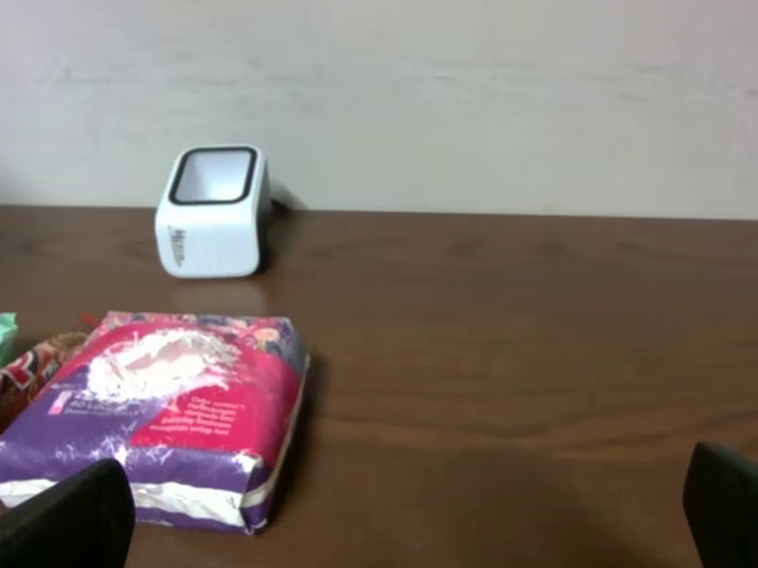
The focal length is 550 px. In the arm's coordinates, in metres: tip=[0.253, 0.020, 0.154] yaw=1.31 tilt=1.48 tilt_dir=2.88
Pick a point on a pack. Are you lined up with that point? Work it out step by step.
Pack: pixel (163, 412)
Where the gripper would land if it went straight down: below the image
Error right in the image ≈ -0.115 m
Error up in the image ≈ 0.137 m
Image right, in the arm's axes = (cos(yaw), sin(yaw)) = (cos(1.31), sin(1.31)) = (0.258, 0.966)
Image up, in the arm's axes = (-sin(yaw), cos(yaw)) = (-0.966, 0.258)
Move = error right · image right + error up · image up = -0.115 · (0.258, 0.966) + 0.137 · (-0.966, 0.258) = (-0.162, -0.076) m
Target = tip + move = (0.253, 0.020) + (-0.162, -0.076) = (0.091, -0.056) m
Length of the move = √((-0.162)² + (-0.076)²) = 0.179 m
Lined up (within 0.02 m)? 0.179 ≥ 0.02, so no
